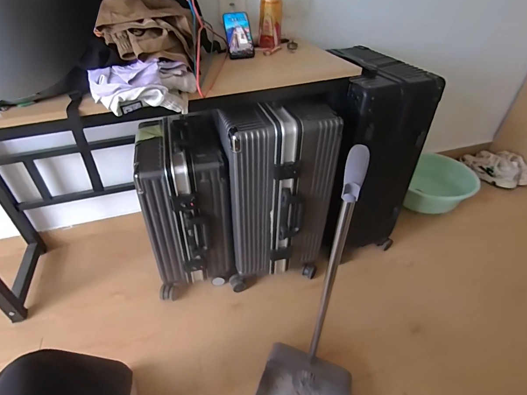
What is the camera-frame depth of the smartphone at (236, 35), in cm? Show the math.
Edges: (234, 11), (243, 58)
Physical span across the line of sight ~ 14.4 cm
Apparent span = sqrt((243 - 234)**2 + (58 - 11)**2) = 48 px
Focal length ~ 310 px
Distance from the camera = focal length * physical span / apparent span = 310 * 14.4 / 48 = 93.0 cm
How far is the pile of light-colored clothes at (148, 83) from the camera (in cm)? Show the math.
Edges: (89, 89), (195, 85)
Physical span across the line of sight ~ 23.1 cm
Apparent span = sqrt((195 - 89)**2 + (89 - 85)**2) = 106 px
Distance from the camera = focal length * physical span / apparent span = 310 * 23.1 / 106 = 67.6 cm
